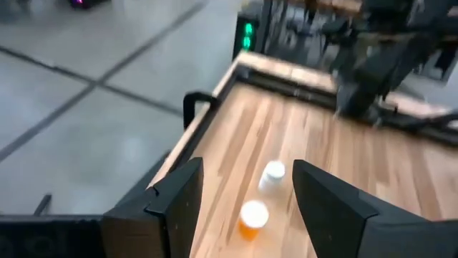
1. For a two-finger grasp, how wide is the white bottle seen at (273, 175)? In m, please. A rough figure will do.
0.04 meters.
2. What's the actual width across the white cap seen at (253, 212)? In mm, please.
45 millimeters.
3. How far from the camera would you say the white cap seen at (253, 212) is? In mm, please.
374 millimeters.
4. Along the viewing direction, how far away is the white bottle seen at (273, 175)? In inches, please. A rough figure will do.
17 inches.
